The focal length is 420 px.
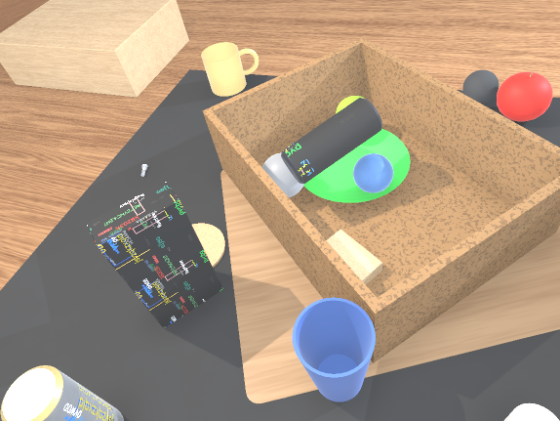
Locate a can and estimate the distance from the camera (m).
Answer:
(57,406), 0.363 m

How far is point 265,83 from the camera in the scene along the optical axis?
64.9cm

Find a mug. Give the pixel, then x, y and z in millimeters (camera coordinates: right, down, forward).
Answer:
(228, 69), at (-100, -275, 817)

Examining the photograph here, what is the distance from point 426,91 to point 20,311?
0.65 metres

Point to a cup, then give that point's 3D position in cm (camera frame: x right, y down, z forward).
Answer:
(335,346), at (6.1, 15.0, 46.6)

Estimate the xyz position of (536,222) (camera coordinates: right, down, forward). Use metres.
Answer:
(0.288, 0.013, 0.466)

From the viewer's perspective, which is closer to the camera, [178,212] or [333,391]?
[333,391]

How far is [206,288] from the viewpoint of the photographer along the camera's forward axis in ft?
1.77

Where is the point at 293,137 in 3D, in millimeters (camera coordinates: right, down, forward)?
(23, -129, 737)

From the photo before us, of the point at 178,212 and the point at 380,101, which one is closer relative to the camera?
the point at 178,212

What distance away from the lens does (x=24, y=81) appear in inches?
90.30

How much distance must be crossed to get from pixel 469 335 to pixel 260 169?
310mm

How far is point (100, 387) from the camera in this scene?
19.75 inches

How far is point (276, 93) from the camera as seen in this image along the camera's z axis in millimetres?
661

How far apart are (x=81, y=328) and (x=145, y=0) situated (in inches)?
84.25

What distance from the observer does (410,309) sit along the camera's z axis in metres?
0.42

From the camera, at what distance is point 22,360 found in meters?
0.54

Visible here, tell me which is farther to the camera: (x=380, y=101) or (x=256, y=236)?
(x=380, y=101)

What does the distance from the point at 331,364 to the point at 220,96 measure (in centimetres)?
59.4

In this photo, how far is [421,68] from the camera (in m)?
1.88

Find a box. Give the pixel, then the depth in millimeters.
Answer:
[356, 256], 535 millimeters
